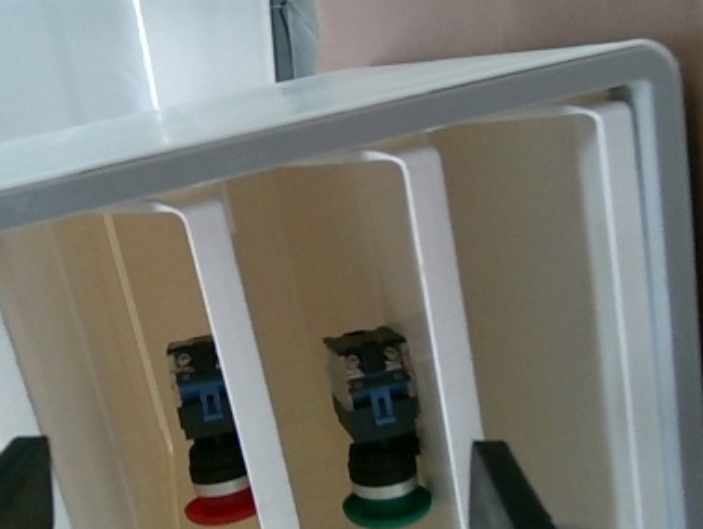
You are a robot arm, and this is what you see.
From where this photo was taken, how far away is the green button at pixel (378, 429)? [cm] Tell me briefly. Close to 30.4cm.
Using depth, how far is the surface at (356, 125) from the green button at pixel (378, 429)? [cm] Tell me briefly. Somewhere around 14.6cm.
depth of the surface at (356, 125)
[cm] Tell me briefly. About 20.4cm from the camera.
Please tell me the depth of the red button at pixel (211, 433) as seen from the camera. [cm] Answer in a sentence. The red button at pixel (211, 433) sits about 31.0cm away.
